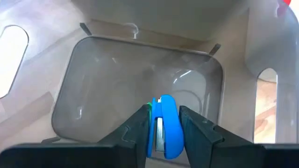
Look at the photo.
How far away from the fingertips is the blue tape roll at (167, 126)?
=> About 20 mm straight-line.
